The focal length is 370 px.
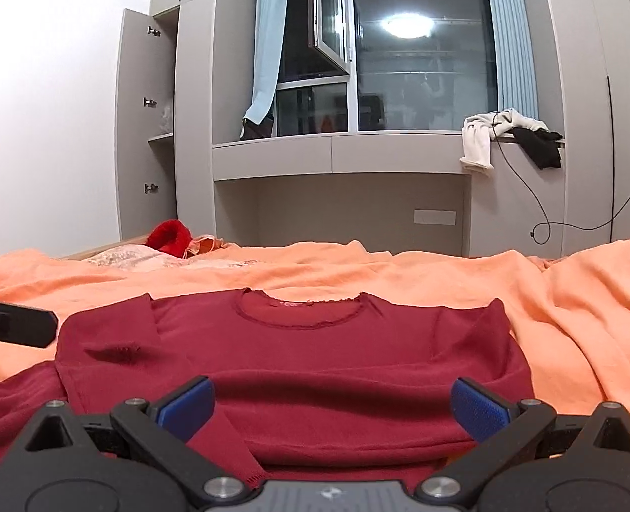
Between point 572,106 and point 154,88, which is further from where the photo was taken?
point 154,88

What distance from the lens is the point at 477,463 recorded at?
59mm

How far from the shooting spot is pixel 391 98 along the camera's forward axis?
237.0 cm

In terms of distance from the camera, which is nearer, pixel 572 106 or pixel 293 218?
pixel 572 106

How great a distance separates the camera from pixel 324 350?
319 millimetres

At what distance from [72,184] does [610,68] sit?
281.6cm

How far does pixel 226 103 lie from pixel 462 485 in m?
2.308

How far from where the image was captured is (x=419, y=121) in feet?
7.706

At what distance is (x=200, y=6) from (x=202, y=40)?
0.870 feet

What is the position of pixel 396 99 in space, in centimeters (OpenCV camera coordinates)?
(54.3, -109.0, 236.3)

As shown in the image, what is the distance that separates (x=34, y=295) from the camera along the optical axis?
0.567 m

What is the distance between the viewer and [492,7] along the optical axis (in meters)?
1.705

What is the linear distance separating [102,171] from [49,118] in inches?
19.14

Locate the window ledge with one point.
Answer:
(344, 153)

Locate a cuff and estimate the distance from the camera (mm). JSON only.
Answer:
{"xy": [117, 351], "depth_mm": 311}

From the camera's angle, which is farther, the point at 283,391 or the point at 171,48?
the point at 171,48

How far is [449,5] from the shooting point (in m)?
2.116

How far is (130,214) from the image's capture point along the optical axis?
210.0cm

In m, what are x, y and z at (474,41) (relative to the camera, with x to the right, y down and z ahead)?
(1.083, -1.552, 2.135)
